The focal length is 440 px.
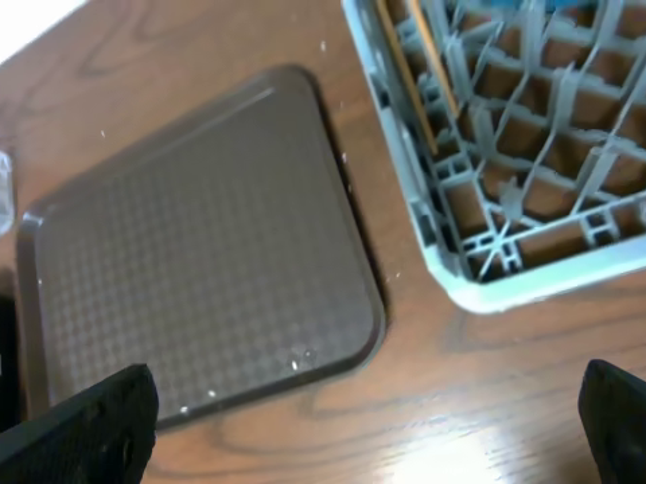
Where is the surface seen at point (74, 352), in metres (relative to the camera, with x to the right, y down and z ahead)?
(-0.270, 0.121, 0.497)

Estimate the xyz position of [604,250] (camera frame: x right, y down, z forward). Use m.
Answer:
(0.187, 0.006, 0.274)

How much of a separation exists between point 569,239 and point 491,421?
14.7cm

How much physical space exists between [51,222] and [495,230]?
506 mm

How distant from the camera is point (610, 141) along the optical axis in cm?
30.2

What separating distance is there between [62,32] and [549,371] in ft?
2.278

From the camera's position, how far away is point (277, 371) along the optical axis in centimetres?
39.2

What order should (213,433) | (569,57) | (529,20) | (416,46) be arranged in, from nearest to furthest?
(529,20)
(569,57)
(416,46)
(213,433)

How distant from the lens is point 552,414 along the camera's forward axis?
0.980 ft

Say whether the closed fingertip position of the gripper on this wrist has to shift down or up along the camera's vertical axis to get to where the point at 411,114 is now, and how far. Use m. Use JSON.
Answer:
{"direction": "up", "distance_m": 0.132}

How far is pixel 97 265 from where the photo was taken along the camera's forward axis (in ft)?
1.650

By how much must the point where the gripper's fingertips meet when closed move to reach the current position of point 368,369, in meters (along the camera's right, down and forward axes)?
(0.030, 0.071, 0.266)

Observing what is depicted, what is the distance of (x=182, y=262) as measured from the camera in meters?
0.455

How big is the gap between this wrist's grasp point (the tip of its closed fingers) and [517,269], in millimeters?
258

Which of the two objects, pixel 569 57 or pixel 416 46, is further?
pixel 416 46

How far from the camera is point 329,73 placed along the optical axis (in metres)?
0.420

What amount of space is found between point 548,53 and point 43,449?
38.7 cm

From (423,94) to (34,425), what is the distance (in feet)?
1.143

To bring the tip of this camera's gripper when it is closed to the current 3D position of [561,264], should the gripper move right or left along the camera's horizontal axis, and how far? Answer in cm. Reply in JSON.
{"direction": "right", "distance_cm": 15.5}

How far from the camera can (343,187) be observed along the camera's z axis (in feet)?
1.263

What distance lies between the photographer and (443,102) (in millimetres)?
347

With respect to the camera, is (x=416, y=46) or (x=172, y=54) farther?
(x=172, y=54)

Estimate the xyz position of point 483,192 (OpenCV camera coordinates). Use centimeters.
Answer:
(12.9, -3.9, 34.1)

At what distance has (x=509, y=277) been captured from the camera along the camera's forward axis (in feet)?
0.973

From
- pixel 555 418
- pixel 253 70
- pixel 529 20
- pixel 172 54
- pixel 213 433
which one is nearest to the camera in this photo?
pixel 529 20

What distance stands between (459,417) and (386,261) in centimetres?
13.4

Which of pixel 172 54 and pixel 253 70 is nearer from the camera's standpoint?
pixel 253 70
